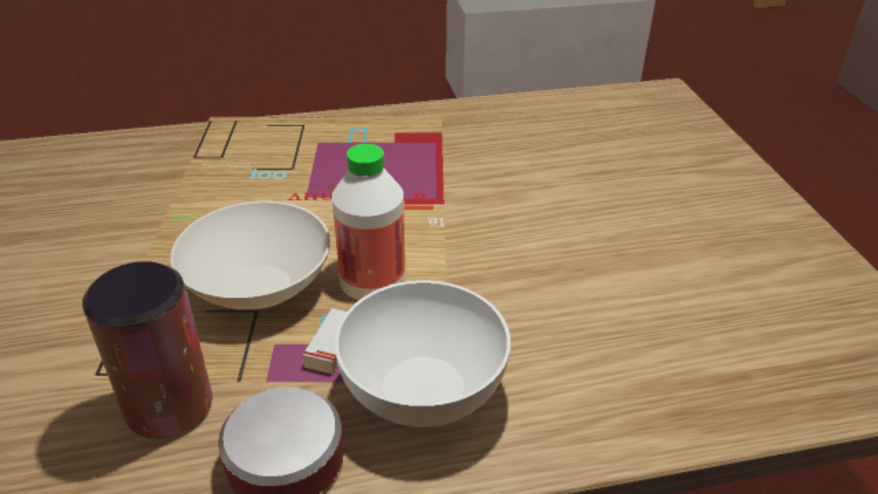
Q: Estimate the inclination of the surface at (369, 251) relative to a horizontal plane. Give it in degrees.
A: Approximately 90°.
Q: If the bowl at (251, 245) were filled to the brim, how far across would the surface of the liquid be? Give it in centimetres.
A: Approximately 13.2 cm.
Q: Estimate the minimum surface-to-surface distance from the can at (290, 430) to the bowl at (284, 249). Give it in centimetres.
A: Approximately 8.8 cm.
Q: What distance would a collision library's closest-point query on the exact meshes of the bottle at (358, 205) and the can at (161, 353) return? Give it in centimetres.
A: Approximately 14.8 cm.
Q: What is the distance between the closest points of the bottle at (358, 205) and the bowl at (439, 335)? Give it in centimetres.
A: Approximately 4.9 cm.
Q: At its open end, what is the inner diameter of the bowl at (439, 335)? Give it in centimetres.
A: Approximately 12.5 cm.
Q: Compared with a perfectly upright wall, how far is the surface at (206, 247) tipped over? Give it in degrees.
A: Approximately 39°.
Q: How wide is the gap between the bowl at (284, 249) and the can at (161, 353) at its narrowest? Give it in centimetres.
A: Approximately 4.6 cm.
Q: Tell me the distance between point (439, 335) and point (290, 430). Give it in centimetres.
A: Approximately 15.3 cm.
